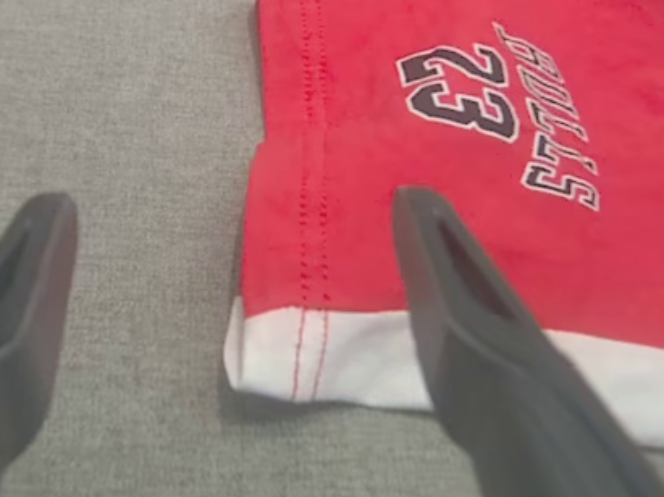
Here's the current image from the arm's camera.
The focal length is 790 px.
How far back from the lens is the point at (332, 420)? Measure in cm. Return JSON.
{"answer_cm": 17.7}
Quick one: depth of the point at (296, 436)? Measure in cm. Return JSON.
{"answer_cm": 17.4}
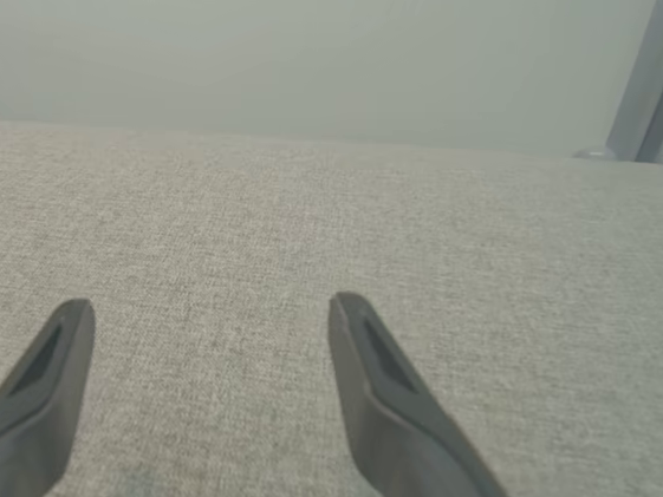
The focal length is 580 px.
How far back from the lens is the point at (31, 111)? Measure in cm. Return JSON.
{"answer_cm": 57.7}
Quick one: depth of the point at (26, 459)? Measure in cm. Return JSON.
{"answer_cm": 7.2}
